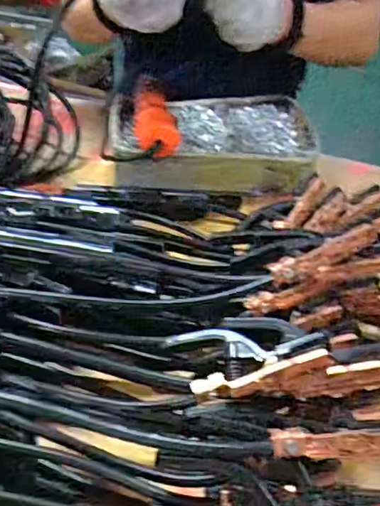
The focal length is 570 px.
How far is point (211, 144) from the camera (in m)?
0.711
